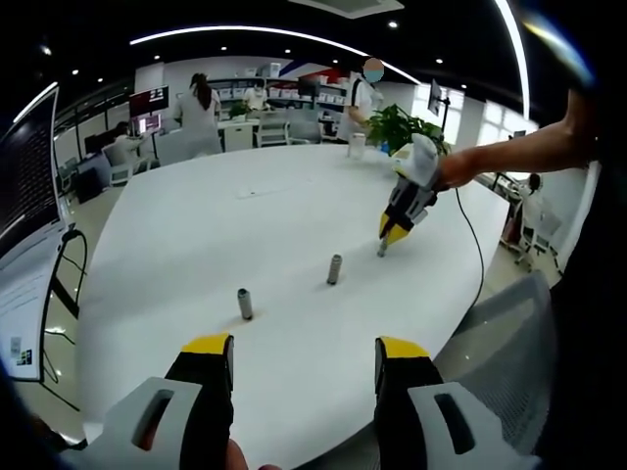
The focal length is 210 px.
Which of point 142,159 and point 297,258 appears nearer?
point 297,258

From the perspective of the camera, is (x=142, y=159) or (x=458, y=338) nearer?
(x=458, y=338)

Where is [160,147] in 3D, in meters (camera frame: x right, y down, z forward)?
(-0.862, -0.563, 0.879)

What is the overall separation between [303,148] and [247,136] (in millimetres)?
1931

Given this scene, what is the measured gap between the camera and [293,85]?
451.0 cm

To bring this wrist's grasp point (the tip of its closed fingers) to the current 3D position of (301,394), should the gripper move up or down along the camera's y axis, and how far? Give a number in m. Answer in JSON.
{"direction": "down", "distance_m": 0.115}

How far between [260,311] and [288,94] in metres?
5.889

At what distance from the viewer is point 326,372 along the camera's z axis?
0.219 meters

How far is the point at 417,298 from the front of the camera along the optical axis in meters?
0.322

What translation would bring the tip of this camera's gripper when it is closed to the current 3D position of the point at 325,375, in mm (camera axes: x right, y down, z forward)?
(17, 101, 101)

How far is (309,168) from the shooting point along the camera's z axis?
0.814 metres

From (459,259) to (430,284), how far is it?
16.1 centimetres

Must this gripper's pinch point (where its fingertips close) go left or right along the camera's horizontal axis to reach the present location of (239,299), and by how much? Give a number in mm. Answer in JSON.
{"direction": "left", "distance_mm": 88}

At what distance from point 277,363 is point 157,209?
55.0cm

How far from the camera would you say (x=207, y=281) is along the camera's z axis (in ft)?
1.031

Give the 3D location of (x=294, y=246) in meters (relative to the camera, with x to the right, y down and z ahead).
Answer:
(-0.028, 0.004, 0.407)

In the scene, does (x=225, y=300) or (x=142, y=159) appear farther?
(x=142, y=159)

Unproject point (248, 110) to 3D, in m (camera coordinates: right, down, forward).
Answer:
(-1.059, -2.356, 2.984)

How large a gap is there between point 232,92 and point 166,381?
5882 mm

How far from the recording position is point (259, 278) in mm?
334

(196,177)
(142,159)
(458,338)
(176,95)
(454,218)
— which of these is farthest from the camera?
(176,95)

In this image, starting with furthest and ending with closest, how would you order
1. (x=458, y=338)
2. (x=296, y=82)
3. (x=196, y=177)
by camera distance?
(x=296, y=82)
(x=196, y=177)
(x=458, y=338)

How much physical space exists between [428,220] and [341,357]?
51.0cm

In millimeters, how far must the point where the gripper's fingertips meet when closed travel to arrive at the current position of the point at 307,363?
143

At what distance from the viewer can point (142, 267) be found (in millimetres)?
312

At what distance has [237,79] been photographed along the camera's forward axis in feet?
12.670

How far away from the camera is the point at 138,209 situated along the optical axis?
1.591ft
